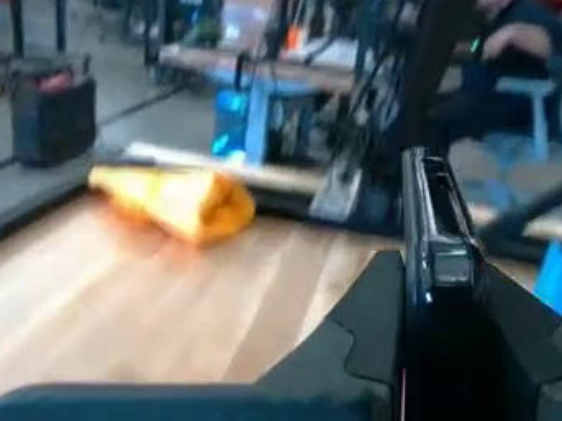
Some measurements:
**how far away is the point at [64, 143] from the camera in this shot**
10.3 feet.

**How far off is the point at [274, 262] from whoever took this picture?**
2.0 feet.

**quick check: the point at [348, 53] or the point at [367, 294] closer to cam?**
The point at [367, 294].

**What is the direct line distance between the point at [348, 53] and the point at [217, 41]?**
2.2 feet.

**Need to know how much deeper the point at [282, 53] is than the point at [297, 246].**
5.8 feet.

**I want to know how far the point at [217, 41] is from the camera.**
8.8 feet.

**Please determine how far apart the point at [297, 246] and the point at [367, 294] are.**
1.9 feet.

**Distance of the point at [282, 53] relative to the point at [274, 262]?**
6.5 feet.

